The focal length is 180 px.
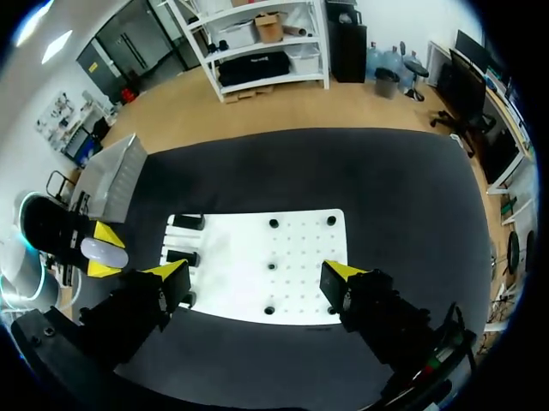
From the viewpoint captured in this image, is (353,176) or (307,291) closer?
(307,291)

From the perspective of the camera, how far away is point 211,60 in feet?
4.154

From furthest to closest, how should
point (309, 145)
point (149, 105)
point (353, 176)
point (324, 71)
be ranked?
1. point (149, 105)
2. point (324, 71)
3. point (309, 145)
4. point (353, 176)

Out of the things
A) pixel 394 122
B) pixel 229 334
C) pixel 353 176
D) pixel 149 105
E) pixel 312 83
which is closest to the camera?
pixel 229 334

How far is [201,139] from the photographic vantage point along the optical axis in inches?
61.41

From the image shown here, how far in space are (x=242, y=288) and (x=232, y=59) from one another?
2094mm

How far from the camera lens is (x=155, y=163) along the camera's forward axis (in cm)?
40.7

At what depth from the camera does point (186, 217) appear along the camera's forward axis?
272mm

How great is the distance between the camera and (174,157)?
393mm

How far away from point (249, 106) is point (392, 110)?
138.0 cm

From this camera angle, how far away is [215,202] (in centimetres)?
30.6

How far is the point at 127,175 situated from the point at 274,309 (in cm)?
43.8

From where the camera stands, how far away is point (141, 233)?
1.053ft

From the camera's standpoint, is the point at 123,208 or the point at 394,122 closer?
the point at 123,208

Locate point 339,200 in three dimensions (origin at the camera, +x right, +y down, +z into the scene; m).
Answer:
(0.113, 0.001, 0.254)

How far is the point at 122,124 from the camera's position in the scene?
2543 mm

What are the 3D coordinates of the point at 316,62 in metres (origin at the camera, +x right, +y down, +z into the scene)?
(0.496, -1.290, 1.279)

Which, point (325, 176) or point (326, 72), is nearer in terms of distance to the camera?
point (325, 176)

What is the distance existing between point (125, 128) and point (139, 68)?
1456mm

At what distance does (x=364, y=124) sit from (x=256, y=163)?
1.323 metres

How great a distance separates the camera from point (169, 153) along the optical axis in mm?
407

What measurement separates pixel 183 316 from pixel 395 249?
0.340 meters

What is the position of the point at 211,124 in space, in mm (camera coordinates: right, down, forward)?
(-501, -738, 1618)
